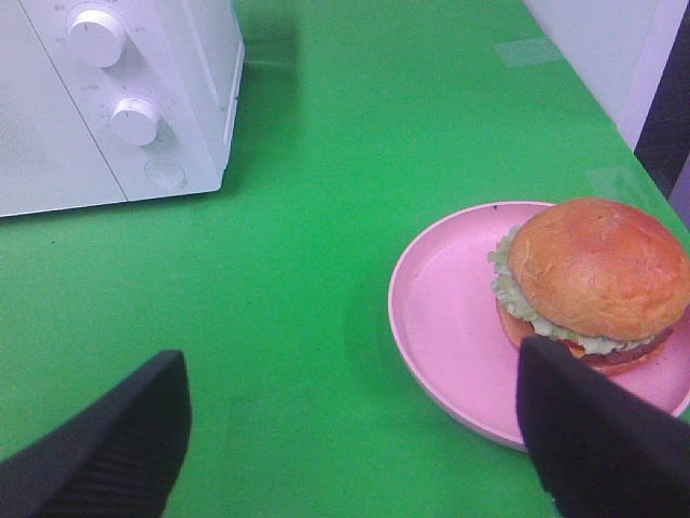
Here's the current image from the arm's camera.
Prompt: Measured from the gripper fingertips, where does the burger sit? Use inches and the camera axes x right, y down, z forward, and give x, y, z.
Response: (5.4, -0.4, 7.2)

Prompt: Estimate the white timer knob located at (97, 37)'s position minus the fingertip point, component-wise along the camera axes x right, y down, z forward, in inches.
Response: (-6.9, -6.9, 10.5)

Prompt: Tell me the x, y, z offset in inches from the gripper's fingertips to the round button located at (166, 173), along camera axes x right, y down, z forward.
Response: (-6.5, -3.6, 14.9)

